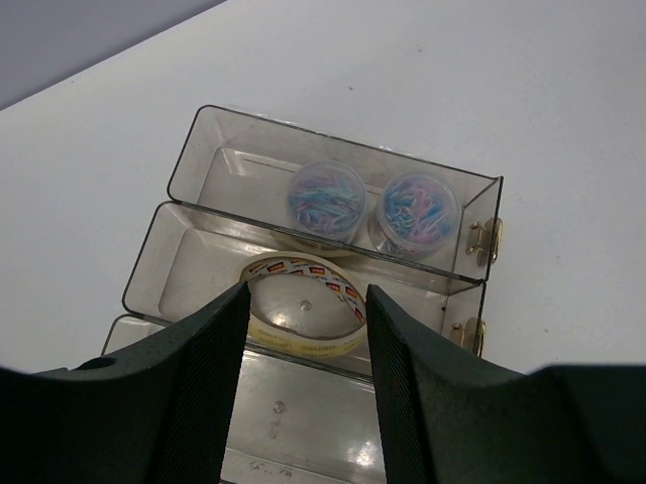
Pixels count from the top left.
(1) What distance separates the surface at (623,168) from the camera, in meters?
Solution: Looking through the camera, the surface at (623,168) is about 0.358m away.
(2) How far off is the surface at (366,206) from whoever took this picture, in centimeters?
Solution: From where the picture was taken, the surface at (366,206) is about 27.9cm away.
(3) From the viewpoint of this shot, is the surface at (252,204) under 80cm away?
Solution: Yes
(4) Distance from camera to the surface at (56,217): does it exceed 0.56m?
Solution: No
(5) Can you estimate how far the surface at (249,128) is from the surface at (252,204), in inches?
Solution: Going straight from the surface at (252,204) to the surface at (249,128) covers 2.5in.
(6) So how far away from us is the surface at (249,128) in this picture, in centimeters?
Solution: The surface at (249,128) is at a depth of 30.4cm.
